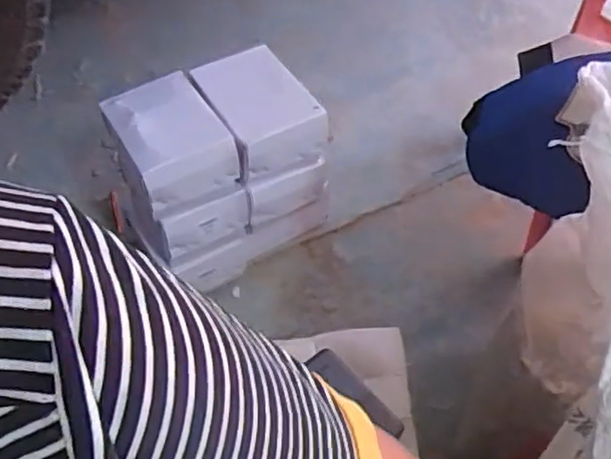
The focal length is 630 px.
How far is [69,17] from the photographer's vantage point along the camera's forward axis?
1.54 metres

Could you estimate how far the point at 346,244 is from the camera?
1.11 meters

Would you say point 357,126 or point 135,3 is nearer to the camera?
point 357,126

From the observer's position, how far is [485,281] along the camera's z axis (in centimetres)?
103.7

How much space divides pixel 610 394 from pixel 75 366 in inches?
13.83

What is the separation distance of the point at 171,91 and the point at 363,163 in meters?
0.47

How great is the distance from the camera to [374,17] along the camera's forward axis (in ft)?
5.21

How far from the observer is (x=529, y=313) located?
746mm

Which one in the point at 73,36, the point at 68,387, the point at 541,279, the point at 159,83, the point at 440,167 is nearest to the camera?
the point at 68,387

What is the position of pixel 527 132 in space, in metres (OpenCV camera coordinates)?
(0.320, -0.140, 0.912)

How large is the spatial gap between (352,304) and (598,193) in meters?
0.60

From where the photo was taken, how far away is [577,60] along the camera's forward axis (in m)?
0.94

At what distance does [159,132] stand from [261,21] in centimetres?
82.5

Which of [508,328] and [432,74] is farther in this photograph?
[432,74]

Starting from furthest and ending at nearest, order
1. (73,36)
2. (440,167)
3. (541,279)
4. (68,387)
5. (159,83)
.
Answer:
(73,36), (440,167), (159,83), (541,279), (68,387)

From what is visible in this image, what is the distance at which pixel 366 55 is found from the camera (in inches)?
55.38

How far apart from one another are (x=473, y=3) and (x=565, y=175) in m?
0.84

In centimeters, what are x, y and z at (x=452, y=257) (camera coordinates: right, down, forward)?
(25.2, 4.8, 108.4)

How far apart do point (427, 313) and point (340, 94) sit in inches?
25.04

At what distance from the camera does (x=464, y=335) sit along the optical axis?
967 mm

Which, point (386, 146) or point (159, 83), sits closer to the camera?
point (159, 83)

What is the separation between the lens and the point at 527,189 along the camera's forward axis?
89.0cm

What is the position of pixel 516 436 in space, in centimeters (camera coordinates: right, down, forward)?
(25.4, 24.9, 76.3)
